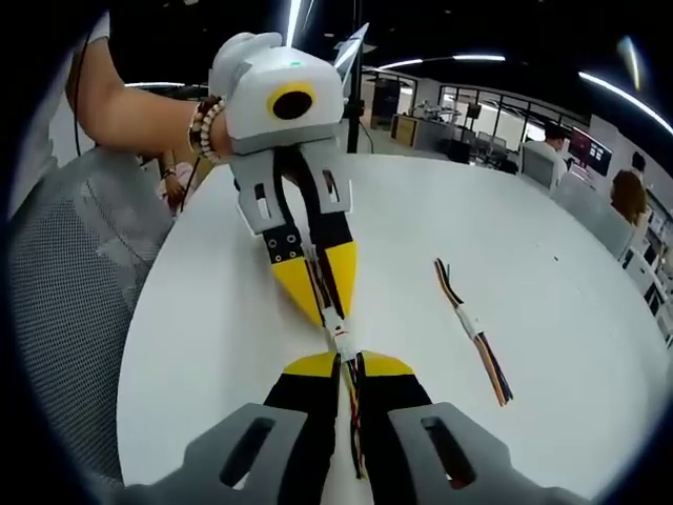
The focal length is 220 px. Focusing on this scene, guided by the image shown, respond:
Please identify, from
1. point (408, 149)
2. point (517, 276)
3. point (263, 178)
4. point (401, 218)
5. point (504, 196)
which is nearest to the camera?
point (263, 178)

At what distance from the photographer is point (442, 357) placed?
0.143 m

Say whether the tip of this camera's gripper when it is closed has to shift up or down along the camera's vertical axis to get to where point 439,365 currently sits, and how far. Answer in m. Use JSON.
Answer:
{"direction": "down", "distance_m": 0.024}

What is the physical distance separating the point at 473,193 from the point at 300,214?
1.287ft

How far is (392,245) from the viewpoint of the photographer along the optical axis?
0.806 ft

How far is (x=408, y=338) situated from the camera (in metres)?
0.156

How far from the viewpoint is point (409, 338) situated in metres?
0.156

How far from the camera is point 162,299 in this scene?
157 millimetres

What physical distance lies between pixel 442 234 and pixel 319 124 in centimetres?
22.3

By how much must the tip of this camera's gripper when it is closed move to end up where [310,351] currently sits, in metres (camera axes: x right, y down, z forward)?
(-0.035, 0.011, 0.015)

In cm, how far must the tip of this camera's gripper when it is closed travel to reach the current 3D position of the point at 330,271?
5.2

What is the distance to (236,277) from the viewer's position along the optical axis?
7.50 inches

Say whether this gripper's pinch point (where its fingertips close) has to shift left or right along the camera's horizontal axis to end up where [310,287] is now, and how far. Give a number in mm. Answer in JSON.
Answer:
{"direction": "left", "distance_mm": 33}

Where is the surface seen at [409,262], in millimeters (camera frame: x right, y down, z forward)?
(67, 7, 225)

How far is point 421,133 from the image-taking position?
3.985 metres

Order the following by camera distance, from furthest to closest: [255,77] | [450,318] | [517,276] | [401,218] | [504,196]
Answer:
[504,196]
[401,218]
[517,276]
[450,318]
[255,77]

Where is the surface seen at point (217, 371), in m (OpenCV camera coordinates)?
(-0.088, 0.080, 0.120)

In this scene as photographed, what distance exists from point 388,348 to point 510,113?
6.589m

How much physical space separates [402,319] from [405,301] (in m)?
0.020

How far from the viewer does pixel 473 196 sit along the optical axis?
41.3cm

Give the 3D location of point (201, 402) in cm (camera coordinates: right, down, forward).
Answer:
(-9.5, 9.7, 10.0)

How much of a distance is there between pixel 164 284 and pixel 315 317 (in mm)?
170

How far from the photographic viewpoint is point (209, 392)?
0.107 metres

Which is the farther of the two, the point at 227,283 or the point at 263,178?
the point at 227,283

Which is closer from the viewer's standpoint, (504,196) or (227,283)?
(227,283)

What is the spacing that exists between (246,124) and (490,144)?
5.741 m

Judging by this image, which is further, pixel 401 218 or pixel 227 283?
pixel 401 218
